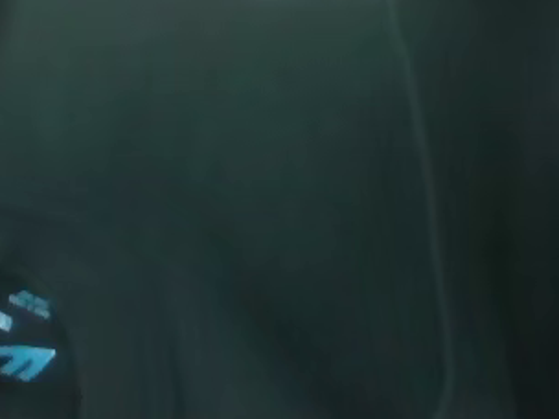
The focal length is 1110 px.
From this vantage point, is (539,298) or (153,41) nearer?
(539,298)

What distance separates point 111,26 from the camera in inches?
15.28

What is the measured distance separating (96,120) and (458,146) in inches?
5.18

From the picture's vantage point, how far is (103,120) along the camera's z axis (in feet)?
1.206

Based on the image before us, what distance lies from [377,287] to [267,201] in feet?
0.152

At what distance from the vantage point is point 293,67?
1.110 feet

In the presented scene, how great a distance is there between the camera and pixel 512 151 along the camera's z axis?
0.956 feet

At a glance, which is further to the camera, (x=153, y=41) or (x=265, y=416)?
(x=153, y=41)

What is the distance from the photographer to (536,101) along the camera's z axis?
295mm

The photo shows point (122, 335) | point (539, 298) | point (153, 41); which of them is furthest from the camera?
point (153, 41)

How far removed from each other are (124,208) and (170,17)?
7.4 cm

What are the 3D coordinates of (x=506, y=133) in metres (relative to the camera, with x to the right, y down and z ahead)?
(0.060, -0.020, 0.294)

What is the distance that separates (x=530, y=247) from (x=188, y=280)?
0.098 metres

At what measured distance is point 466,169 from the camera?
29.2cm

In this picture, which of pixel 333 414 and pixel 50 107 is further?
pixel 50 107

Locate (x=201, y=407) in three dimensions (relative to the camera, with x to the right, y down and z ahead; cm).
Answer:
(-2.1, 5.2, 29.7)

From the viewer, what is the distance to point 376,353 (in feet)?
0.928

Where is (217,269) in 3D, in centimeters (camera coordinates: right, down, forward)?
(-1.8, 1.7, 31.7)

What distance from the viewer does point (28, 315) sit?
1.124ft

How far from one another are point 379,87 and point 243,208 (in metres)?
0.053

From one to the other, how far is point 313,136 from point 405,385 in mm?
81

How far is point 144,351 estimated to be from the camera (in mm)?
314

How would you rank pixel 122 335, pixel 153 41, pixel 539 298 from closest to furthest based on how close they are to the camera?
pixel 539 298 → pixel 122 335 → pixel 153 41
